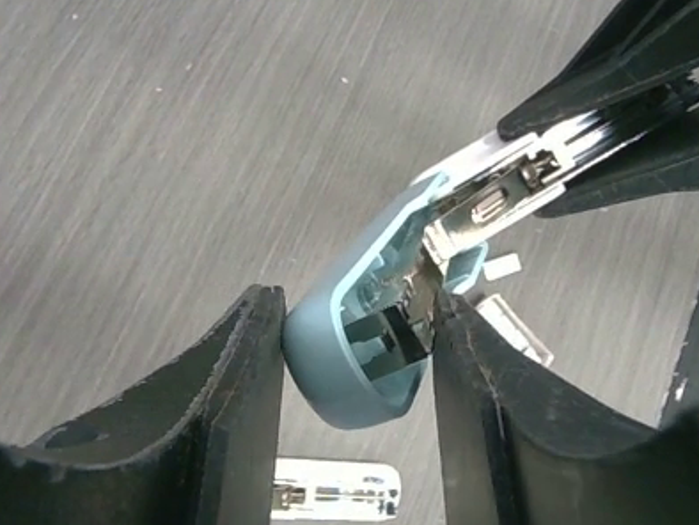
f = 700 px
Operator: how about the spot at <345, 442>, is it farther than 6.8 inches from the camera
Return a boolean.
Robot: True
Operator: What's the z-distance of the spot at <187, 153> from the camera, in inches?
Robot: About 15.0 inches from the camera.
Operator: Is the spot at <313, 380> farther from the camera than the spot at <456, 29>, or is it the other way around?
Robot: The spot at <456, 29> is deeper.
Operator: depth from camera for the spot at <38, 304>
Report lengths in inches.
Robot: Close to 13.9 inches.
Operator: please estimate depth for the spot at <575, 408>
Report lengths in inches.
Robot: 3.3 inches, roughly.
